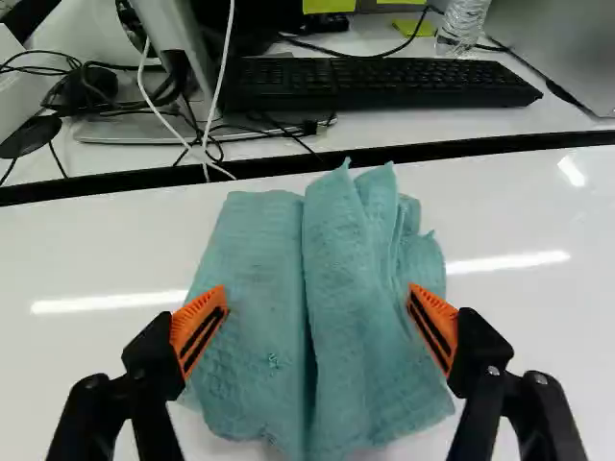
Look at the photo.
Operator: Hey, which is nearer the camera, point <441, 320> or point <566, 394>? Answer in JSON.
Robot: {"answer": "point <441, 320>"}
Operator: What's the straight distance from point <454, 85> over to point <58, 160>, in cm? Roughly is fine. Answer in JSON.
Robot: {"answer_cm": 50}
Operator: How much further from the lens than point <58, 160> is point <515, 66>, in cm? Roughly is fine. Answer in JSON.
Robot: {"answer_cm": 13}
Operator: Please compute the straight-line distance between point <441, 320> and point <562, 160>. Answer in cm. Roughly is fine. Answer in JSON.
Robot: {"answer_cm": 31}
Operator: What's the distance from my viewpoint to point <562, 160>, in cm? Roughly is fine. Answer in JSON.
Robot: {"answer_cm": 28}
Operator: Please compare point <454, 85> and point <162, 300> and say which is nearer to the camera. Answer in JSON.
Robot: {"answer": "point <162, 300>"}
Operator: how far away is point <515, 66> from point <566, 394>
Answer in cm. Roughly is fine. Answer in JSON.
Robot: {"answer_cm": 50}
